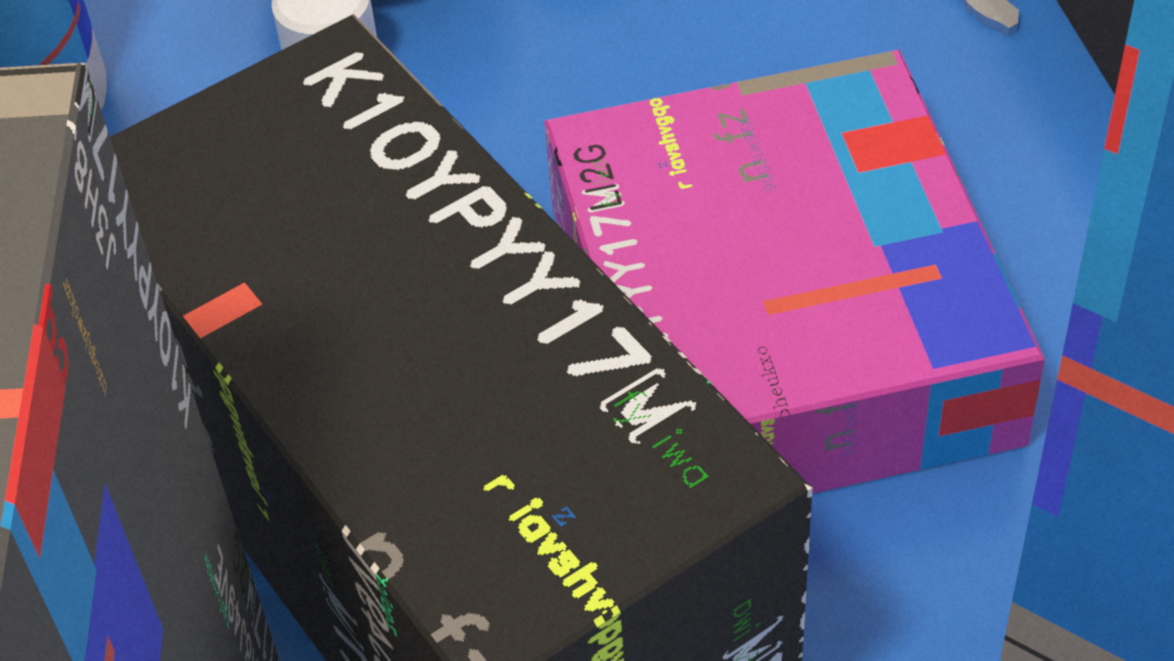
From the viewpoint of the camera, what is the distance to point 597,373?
0.33 meters

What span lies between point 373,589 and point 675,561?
4.7 centimetres

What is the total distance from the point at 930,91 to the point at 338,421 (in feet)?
0.65

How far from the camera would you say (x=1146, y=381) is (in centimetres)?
26.2

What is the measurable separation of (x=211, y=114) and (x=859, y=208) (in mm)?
128

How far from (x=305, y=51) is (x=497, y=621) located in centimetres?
12.6

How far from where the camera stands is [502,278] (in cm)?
34.7

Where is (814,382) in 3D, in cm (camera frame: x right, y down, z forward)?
(4.2, 1.0, 39.0)

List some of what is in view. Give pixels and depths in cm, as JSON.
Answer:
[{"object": "box", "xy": [810, 263], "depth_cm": 40.8}]

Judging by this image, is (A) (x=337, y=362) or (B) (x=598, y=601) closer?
(B) (x=598, y=601)

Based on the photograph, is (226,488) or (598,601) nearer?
(598,601)

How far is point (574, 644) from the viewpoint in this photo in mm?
305

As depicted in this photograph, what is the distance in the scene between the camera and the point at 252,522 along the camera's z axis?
0.38 m

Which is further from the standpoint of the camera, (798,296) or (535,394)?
(798,296)

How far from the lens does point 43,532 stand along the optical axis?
229mm

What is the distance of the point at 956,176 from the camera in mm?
421

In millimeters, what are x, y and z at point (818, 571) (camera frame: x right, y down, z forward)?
(44, 45, 399)

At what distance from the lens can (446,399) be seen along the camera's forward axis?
33.2 cm
